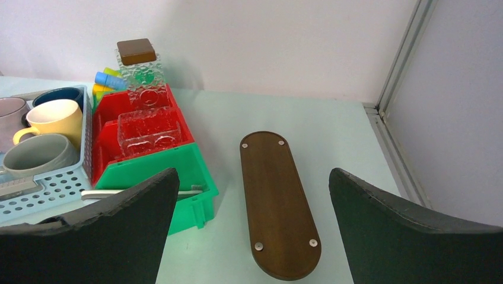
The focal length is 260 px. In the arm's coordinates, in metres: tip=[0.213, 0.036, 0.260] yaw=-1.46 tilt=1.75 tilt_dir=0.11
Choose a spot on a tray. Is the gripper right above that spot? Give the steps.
Tray: at (54, 187)
Spot straight below the gripper: below the image
Gap right in the image ~ -0.316 m
Gap up in the image ~ 0.154 m
Image right, in the arm's axes = (cos(yaw), sin(yaw)) = (cos(-1.46), sin(-1.46)) = (0.111, -0.994)
Image up, in the arm's axes = (-sin(yaw), cos(yaw)) = (0.994, 0.111)
Move = gap right * image right + gap up * image up = -0.316 * (0.111, -0.994) + 0.154 * (0.994, 0.111) = (0.118, 0.331) m
New position = tip + move = (0.213, 0.036) + (0.118, 0.331) = (0.331, 0.367) m
Distance to move = sqrt(0.118**2 + 0.331**2) = 0.351 m
Lined up (within 0.02 m)? 0.351 >= 0.02, so no
